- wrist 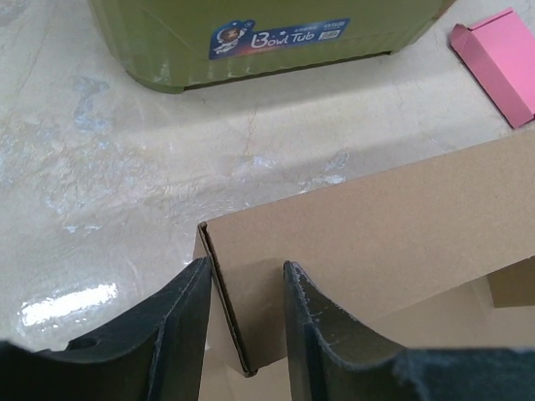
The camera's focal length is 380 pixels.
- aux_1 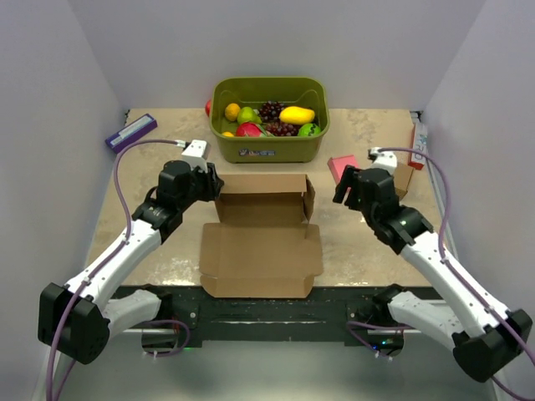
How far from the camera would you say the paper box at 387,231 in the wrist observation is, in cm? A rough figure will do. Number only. 16
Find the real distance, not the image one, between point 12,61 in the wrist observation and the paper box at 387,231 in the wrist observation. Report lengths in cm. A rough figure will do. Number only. 35
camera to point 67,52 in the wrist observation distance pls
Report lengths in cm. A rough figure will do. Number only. 35
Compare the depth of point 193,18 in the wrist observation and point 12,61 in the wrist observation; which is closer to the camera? point 193,18 in the wrist observation
